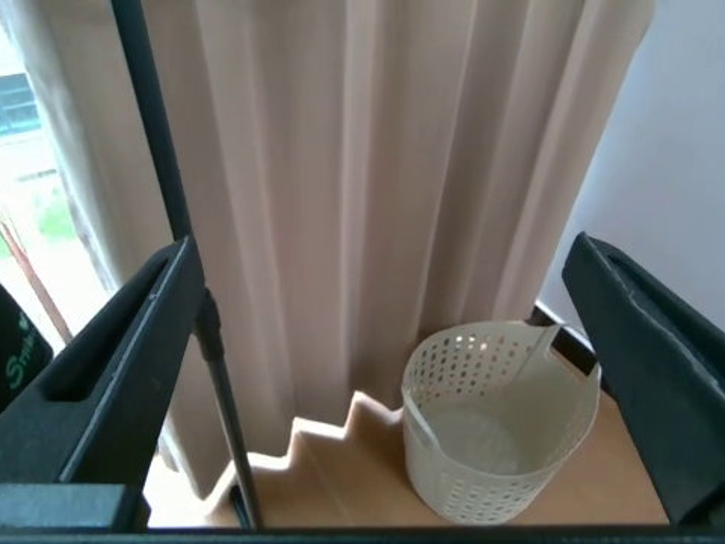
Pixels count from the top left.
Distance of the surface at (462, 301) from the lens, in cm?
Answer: approximately 123.9 cm
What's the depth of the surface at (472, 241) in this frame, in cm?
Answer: approximately 112.0 cm
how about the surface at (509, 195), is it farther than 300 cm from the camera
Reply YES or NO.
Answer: NO
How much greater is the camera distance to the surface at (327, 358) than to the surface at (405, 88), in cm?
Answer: approximately 30.4 cm
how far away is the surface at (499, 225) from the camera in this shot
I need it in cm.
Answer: approximately 122.9 cm
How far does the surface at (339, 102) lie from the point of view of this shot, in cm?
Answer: approximately 75.6 cm
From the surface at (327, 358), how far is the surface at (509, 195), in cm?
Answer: approximately 57.7 cm
